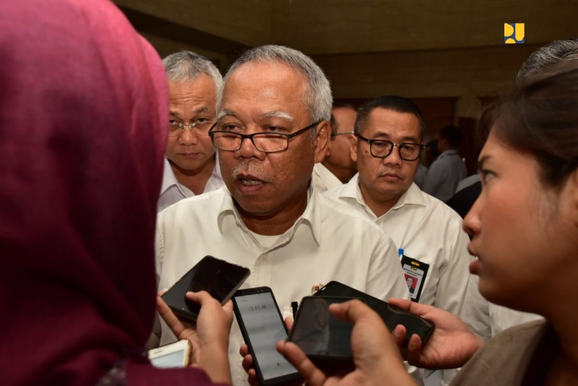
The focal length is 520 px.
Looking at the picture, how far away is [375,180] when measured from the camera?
3.12 meters

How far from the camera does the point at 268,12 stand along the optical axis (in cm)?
912

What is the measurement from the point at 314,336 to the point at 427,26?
820cm

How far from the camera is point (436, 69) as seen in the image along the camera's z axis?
893 centimetres

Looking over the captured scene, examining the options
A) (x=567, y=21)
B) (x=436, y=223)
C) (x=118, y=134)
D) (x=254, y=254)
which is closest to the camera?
(x=118, y=134)

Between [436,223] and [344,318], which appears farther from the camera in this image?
[436,223]

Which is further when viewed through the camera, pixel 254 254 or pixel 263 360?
pixel 254 254

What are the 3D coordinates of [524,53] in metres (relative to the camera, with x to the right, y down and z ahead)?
(3.75, -2.22, 8.33)

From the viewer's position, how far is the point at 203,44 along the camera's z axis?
340 inches

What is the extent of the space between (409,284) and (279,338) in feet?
4.53

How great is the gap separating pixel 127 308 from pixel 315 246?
124cm

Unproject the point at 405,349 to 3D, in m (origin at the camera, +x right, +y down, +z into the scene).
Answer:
(0.32, 0.43, 1.45)

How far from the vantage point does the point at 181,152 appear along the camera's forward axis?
2971mm

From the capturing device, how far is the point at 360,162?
3227 mm

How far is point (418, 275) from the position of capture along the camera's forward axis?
2.72 metres

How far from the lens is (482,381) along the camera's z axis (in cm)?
133

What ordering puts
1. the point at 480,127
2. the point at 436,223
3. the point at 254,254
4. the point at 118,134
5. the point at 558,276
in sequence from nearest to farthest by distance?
the point at 118,134, the point at 558,276, the point at 480,127, the point at 254,254, the point at 436,223

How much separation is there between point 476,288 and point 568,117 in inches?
55.6

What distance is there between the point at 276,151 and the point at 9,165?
1.26 m

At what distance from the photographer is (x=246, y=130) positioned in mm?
1869

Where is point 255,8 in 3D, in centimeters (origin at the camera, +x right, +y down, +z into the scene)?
(-58, -313, 887)

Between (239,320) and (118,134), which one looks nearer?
(118,134)

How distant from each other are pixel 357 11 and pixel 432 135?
257 cm
